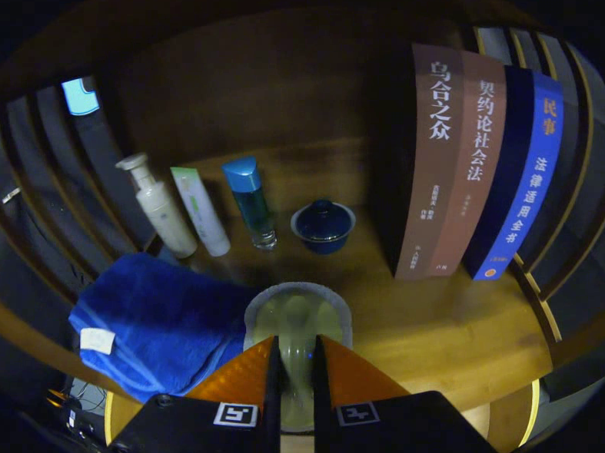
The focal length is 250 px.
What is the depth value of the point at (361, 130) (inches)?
12.2 inches

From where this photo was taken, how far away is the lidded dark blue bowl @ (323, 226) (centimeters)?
28.0 centimeters

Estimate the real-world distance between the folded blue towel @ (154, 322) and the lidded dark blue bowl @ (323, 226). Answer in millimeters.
209 millimeters

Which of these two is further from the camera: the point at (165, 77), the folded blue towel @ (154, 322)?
the point at (165, 77)

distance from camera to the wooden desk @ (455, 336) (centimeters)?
19.2 centimeters

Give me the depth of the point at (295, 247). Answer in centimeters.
33.0 centimeters

